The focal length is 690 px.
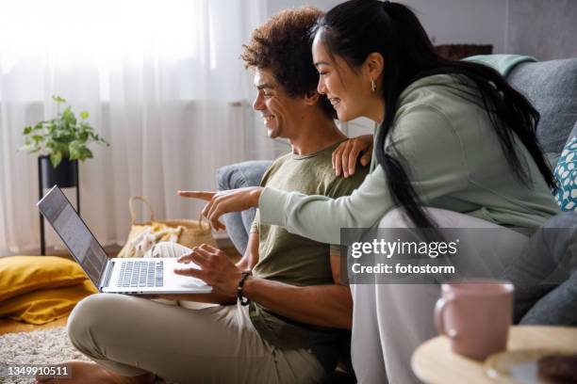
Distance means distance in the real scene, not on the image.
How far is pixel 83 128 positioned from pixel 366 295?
2.36 meters

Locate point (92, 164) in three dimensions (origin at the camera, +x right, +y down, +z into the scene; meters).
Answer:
(-1.02, -0.14, 3.56)

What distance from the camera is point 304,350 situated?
1.47m

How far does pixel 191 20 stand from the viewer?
3.60 metres

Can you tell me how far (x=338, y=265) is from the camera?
1.42 meters

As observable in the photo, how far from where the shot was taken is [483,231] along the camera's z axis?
1202mm

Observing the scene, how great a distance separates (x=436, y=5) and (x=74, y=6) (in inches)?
79.7

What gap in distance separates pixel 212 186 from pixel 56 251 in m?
0.89

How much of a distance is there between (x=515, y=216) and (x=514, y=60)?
120 cm

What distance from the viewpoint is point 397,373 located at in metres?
1.19

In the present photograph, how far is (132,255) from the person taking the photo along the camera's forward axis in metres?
2.97

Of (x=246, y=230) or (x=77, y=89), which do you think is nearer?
(x=246, y=230)

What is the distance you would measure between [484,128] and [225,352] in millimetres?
702

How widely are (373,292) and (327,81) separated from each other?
0.43 metres

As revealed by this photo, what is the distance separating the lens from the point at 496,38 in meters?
4.13

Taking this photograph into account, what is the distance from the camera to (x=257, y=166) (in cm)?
243

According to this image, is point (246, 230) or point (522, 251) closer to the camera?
point (522, 251)

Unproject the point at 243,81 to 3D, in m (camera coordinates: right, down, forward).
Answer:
(-0.24, -0.61, 3.74)

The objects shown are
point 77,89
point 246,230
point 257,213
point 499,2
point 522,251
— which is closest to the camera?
point 522,251

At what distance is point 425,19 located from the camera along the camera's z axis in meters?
4.00

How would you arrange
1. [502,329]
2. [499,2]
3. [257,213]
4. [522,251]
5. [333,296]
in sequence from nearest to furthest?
1. [502,329]
2. [522,251]
3. [333,296]
4. [257,213]
5. [499,2]

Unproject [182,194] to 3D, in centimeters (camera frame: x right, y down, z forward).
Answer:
(-24, 1, 152)

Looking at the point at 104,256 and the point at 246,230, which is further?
the point at 246,230
